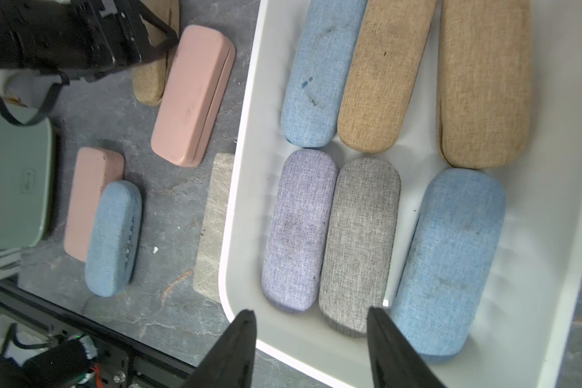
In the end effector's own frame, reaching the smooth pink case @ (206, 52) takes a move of 13.1 cm to the left, 11.0 cm up and 25.0 cm forward.
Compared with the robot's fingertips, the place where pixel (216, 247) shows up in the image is higher.
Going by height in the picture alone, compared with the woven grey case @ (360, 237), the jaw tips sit lower.
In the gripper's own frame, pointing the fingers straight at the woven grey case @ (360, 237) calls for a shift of 4.2 cm to the right and 3.3 cm down.
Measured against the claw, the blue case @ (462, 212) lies right.
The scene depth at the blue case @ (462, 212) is 17.7 cm.
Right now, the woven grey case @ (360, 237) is 11.2 cm from the gripper tips.
